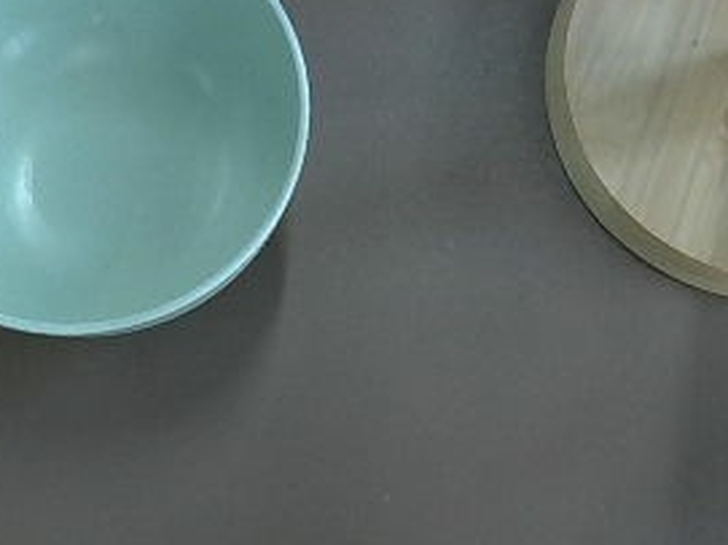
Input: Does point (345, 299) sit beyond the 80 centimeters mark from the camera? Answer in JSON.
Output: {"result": false}
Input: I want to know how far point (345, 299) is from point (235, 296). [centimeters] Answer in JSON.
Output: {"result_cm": 3.6}
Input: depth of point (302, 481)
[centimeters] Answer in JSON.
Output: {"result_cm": 39.7}
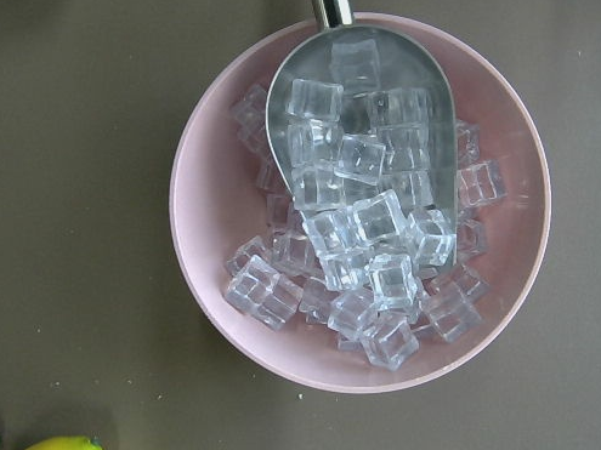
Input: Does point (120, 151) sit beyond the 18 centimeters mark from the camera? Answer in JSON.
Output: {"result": true}
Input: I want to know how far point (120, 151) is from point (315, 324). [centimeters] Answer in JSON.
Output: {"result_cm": 18.6}
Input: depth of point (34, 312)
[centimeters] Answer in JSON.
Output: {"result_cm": 40.5}
